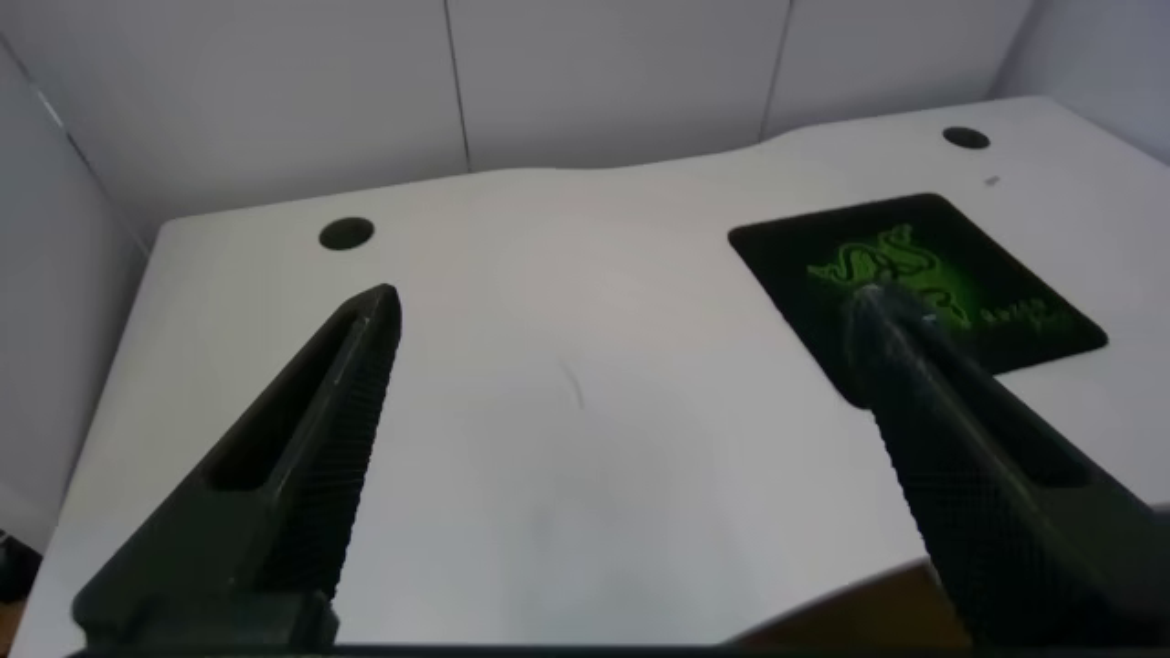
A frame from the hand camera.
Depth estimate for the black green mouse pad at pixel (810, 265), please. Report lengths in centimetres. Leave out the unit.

60.2

